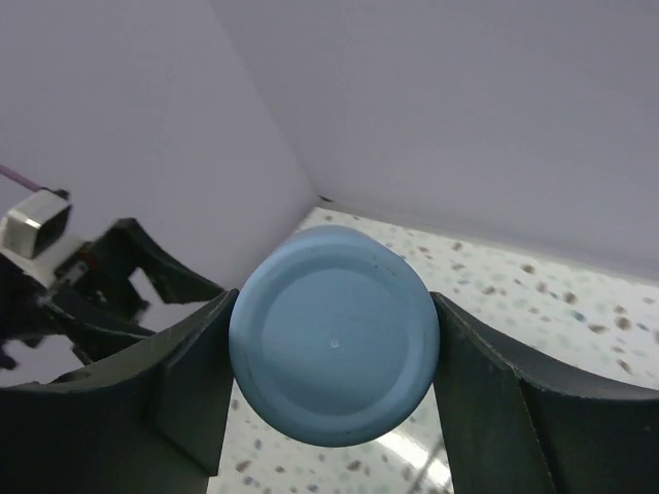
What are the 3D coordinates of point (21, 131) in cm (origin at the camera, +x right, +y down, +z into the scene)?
(-45.3, -17.5, 57.3)

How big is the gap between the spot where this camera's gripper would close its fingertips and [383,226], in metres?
0.695

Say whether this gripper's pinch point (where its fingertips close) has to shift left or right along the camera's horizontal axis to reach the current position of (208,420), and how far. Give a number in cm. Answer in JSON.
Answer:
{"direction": "left", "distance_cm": 3.2}

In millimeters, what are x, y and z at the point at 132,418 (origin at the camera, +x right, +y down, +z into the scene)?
(-34, 27, 66)

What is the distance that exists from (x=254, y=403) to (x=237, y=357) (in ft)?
0.045

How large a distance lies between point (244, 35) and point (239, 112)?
14.4cm

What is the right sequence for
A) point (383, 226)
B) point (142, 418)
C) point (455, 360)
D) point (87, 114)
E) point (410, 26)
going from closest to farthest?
1. point (142, 418)
2. point (455, 360)
3. point (410, 26)
4. point (87, 114)
5. point (383, 226)

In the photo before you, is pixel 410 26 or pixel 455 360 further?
pixel 410 26

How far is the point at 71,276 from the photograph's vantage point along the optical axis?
333 mm

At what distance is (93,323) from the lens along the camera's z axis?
302 mm

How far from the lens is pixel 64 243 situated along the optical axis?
13.36 inches

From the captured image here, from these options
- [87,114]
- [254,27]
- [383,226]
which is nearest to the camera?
[87,114]

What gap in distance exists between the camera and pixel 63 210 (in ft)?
1.035

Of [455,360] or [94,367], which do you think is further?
[455,360]

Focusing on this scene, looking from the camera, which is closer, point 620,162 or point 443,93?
point 620,162

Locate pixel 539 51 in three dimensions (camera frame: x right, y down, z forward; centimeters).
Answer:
(21.4, -21.4, 42.5)

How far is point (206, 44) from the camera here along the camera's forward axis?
28.61 inches

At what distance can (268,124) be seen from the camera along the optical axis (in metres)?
0.863

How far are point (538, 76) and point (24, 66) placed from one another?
0.671 metres

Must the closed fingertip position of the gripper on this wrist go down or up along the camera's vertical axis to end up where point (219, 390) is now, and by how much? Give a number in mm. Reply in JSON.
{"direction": "down", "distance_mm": 21}

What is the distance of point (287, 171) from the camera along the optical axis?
93.2 cm

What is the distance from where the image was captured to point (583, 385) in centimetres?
6.5

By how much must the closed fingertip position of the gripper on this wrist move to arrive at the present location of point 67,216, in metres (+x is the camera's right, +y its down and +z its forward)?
(-0.219, -0.048, 0.178)

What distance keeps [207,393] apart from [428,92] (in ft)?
1.793

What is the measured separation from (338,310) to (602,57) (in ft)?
1.427

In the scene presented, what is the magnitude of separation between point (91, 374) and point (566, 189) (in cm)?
58.8

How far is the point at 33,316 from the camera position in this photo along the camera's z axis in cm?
35.8
